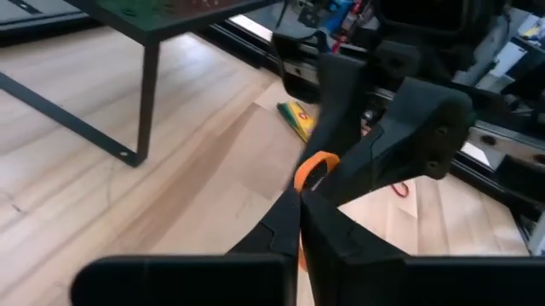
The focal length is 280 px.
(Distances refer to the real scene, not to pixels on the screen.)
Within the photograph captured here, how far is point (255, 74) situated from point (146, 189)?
295mm

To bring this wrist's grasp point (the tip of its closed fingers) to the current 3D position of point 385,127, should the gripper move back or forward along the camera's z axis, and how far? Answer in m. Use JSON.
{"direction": "forward", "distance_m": 0.020}

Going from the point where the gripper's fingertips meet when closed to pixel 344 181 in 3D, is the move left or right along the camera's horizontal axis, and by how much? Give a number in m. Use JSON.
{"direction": "right", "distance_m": 0.022}

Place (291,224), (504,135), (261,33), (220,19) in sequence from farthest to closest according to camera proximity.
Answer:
(261,33) > (220,19) > (504,135) > (291,224)

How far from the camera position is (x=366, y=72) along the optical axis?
0.496ft

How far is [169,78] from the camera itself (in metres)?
0.38

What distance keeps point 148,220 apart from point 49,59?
24.5 centimetres

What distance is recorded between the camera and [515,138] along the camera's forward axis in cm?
12.1

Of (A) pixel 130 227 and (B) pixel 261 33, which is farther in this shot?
(B) pixel 261 33

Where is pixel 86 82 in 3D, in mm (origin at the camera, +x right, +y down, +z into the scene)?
(-217, -85, 315)

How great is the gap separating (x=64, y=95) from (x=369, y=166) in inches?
12.58

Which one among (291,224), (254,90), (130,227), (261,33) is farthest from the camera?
(261,33)

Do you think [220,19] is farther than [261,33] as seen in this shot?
No

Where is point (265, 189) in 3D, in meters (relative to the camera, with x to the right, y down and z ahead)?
(-0.010, 0.038, 0.303)

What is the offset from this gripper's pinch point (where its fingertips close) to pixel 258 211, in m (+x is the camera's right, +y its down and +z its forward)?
(-0.027, 0.037, 0.170)

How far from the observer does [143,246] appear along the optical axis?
21.5 cm

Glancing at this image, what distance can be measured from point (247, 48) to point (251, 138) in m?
0.22

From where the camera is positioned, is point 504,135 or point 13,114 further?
point 13,114

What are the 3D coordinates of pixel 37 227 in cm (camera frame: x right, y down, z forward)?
(-17.2, 5.2, 19.7)

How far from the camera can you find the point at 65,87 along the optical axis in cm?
29.7

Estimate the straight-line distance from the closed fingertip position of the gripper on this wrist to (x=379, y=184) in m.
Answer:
0.05

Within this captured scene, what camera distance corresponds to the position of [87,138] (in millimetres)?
262

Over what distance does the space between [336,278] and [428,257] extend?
0.097 ft

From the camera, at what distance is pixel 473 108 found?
13.1cm

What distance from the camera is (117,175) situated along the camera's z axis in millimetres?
249

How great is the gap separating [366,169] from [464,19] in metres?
0.08

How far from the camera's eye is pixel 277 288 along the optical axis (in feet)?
0.12
